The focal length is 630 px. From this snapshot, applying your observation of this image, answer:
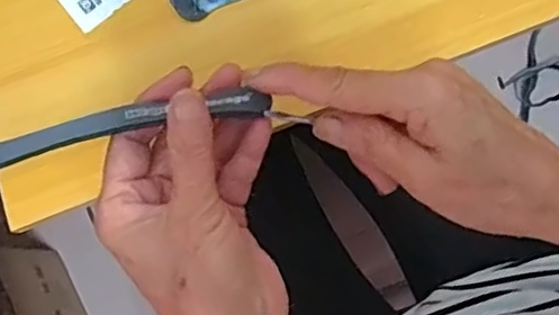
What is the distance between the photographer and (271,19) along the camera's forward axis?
0.447m

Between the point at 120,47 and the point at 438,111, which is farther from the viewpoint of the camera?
the point at 120,47

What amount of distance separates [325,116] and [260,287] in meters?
0.079

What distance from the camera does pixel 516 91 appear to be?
0.930 meters

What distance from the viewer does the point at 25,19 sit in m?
0.464

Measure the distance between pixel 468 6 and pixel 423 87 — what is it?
224 millimetres

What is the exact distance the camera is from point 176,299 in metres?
0.258

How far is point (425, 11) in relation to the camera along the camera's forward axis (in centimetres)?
44.7

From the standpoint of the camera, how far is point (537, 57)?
947 mm

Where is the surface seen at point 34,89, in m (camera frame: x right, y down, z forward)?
(-0.176, -0.050, 0.453)

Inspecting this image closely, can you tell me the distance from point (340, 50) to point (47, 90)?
0.700 ft

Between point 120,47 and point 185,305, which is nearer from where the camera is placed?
point 185,305

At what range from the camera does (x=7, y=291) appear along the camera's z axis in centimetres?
73.2

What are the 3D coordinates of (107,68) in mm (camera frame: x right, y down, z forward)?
(-126, -66, 458)

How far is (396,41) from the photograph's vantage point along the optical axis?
0.452 m

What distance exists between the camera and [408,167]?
0.265m

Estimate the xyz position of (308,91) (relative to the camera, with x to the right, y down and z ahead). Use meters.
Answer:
(0.013, -0.029, 0.274)

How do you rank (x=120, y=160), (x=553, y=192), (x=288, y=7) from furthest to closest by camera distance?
(x=288, y=7), (x=120, y=160), (x=553, y=192)

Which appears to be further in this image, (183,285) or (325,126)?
(325,126)

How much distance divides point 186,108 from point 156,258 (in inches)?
2.47

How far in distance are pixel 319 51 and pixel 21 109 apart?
217 millimetres

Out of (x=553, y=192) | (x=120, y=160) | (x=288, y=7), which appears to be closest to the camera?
(x=553, y=192)

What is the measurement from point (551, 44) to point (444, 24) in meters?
0.571
